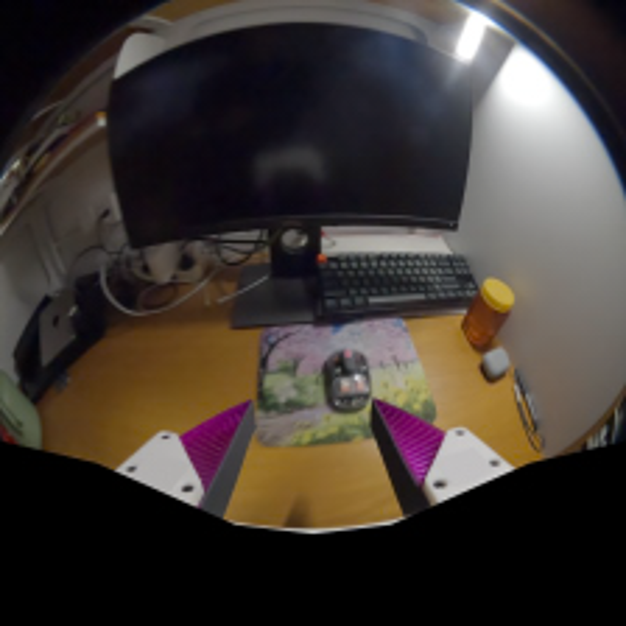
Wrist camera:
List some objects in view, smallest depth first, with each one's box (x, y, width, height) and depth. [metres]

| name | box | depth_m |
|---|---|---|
| black computer mouse | [324, 349, 48, 62] | 0.329 |
| orange bottle | [461, 277, 53, 72] | 0.335 |
| floral mouse pad | [257, 319, 179, 128] | 0.351 |
| black keyboard | [319, 254, 159, 65] | 0.433 |

